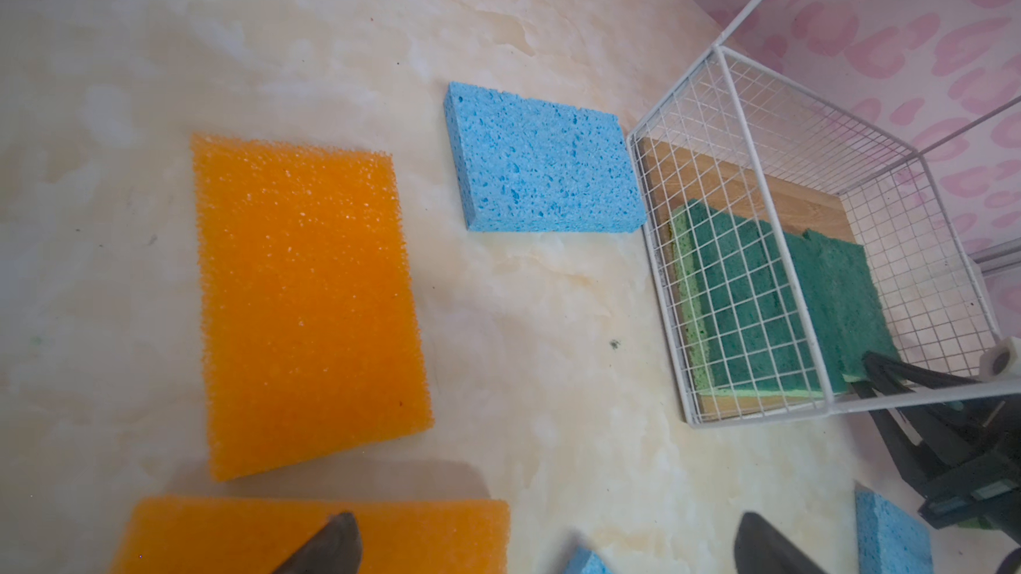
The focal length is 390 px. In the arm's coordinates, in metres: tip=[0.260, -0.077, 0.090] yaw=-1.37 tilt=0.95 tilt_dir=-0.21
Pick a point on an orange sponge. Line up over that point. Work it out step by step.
Orange sponge: at (423, 567)
Going straight down, the gripper lands at: (455, 516)
Gap right in the picture ≈ -0.011 m
Gap up in the picture ≈ -0.014 m
Picture right, in the arm's axes = (cos(yaw), sin(yaw)) = (cos(-1.37), sin(-1.37)) = (0.199, -0.980)
Picture up, in the arm's axes = (-sin(yaw), cos(yaw)) = (0.980, 0.199)
Move = gap right · picture right + gap up · picture up = -0.011 · (0.199, -0.980) + (-0.014) · (0.980, 0.199) = (-0.016, 0.008) m
Goal = tip + move = (0.260, -0.077) + (-0.016, 0.008) = (0.244, -0.069) m
Length of the move = √((-0.016)² + 0.008²) = 0.018 m
Lined up before moving (within 0.02 m)? 0.018 < 0.02, so yes
